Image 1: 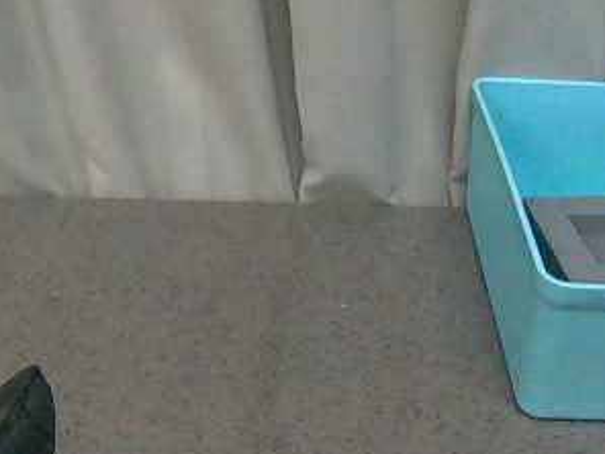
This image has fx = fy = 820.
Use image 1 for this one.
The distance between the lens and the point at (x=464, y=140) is 24.0 inches.
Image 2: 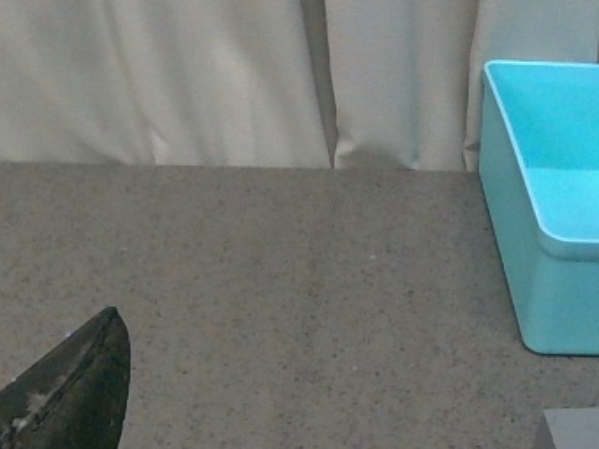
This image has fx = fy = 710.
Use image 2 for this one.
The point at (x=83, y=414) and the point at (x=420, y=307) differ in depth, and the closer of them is the point at (x=83, y=414).
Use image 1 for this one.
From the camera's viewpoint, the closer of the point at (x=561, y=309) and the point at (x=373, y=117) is the point at (x=561, y=309).
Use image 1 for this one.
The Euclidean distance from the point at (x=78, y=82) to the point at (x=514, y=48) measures 12.2 inches.
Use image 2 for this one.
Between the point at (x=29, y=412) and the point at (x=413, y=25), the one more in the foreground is the point at (x=29, y=412).
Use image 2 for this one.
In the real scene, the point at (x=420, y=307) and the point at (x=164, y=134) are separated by 11.1 inches, point to point.
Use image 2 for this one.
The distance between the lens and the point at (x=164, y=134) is 24.7 inches.
